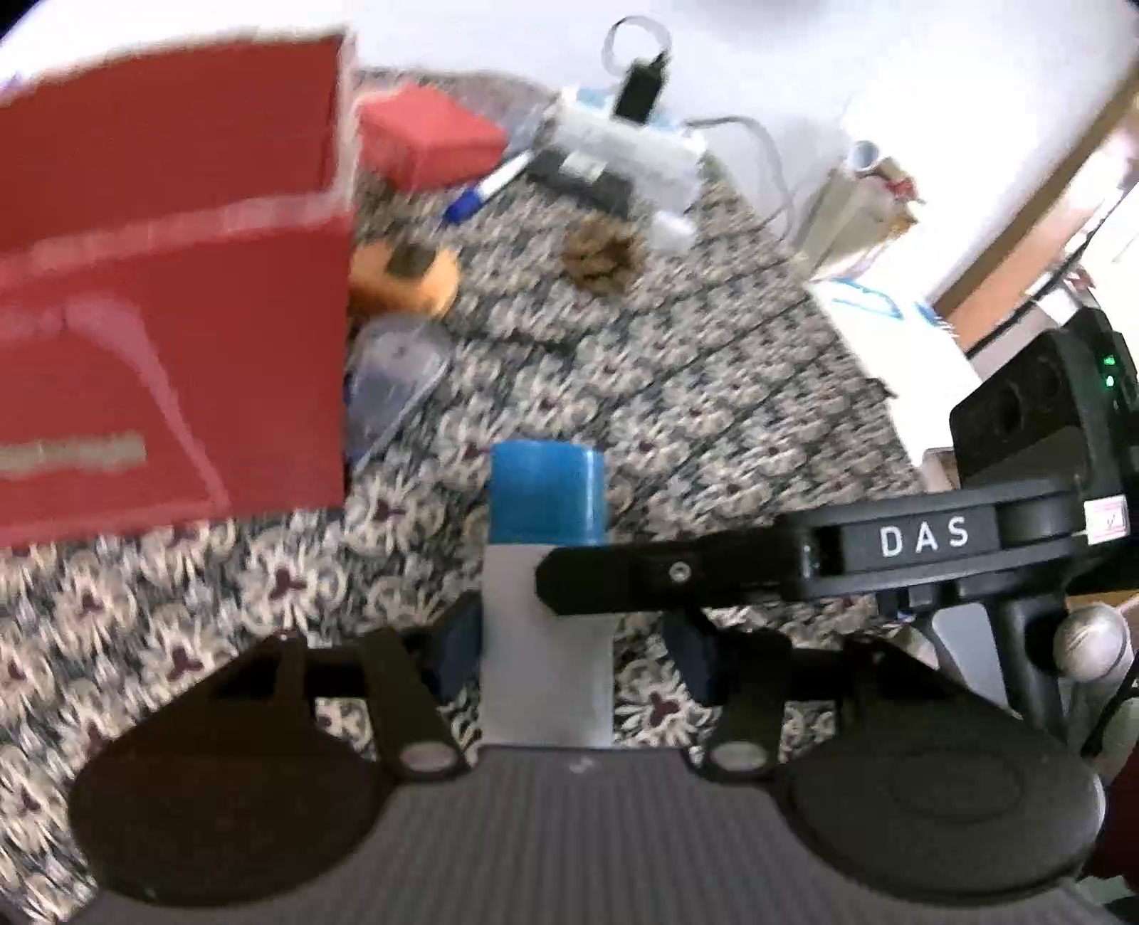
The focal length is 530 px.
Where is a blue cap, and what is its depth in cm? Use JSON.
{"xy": [549, 499], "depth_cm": 15.5}
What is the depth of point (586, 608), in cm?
12.6
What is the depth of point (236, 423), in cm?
13.0
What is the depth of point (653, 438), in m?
0.275
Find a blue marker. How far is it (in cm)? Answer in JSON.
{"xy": [485, 189], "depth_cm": 33.3}
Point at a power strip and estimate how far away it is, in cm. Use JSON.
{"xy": [620, 143], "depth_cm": 45.1}
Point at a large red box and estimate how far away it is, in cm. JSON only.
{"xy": [171, 285], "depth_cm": 8.4}
